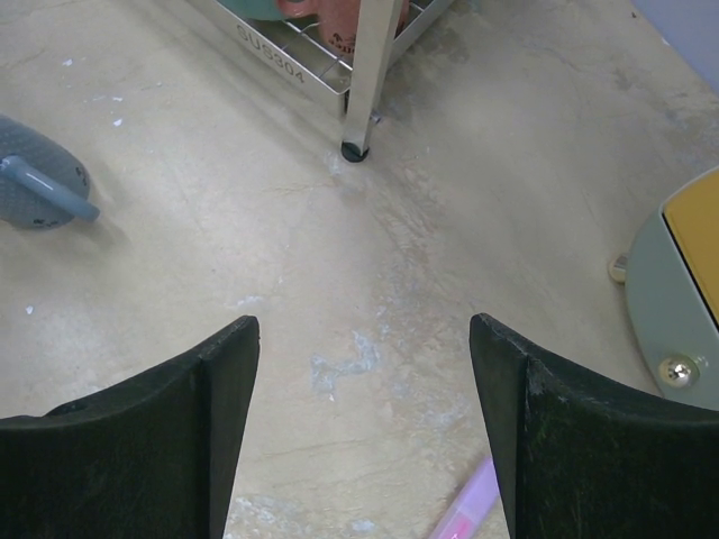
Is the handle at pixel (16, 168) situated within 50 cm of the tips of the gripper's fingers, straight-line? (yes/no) yes
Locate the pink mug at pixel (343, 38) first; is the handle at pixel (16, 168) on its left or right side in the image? left
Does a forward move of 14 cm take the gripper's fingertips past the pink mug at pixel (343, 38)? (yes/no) no
